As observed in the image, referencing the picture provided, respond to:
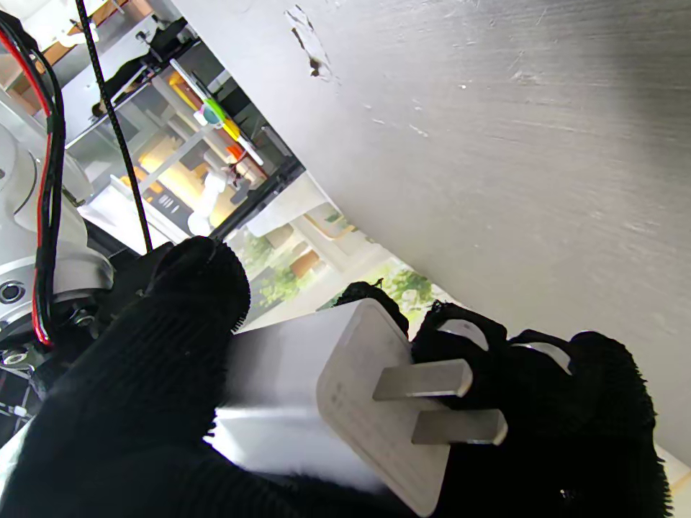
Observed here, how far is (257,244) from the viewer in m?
1.158

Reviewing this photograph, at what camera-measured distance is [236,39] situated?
23.27 inches

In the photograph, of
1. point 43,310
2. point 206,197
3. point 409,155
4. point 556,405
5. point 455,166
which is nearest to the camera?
point 556,405

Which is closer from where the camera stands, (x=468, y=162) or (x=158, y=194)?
(x=468, y=162)

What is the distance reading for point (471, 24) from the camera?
186mm

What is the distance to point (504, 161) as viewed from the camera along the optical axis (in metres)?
0.247

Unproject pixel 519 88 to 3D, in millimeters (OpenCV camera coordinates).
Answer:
(85, -83, 190)

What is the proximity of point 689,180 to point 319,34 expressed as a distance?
0.960 feet

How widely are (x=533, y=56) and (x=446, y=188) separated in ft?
0.624

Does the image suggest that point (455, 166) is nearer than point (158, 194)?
Yes

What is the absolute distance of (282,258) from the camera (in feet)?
3.411

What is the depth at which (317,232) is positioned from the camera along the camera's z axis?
104.9 cm

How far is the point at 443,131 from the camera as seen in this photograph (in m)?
0.286

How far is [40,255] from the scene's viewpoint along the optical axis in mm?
205

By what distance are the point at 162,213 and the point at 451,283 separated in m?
2.485

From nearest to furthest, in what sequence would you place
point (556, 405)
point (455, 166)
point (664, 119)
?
point (556, 405) → point (664, 119) → point (455, 166)

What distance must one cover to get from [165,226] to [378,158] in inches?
100.07

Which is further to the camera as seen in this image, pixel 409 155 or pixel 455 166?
pixel 409 155

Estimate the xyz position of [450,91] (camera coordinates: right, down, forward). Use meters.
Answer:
(0.064, -0.101, 0.239)

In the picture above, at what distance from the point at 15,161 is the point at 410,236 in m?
0.472

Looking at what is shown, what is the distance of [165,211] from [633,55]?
2.850 metres

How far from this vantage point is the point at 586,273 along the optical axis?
0.260 m

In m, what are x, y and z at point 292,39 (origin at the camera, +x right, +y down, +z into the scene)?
(-0.051, -0.215, 0.399)
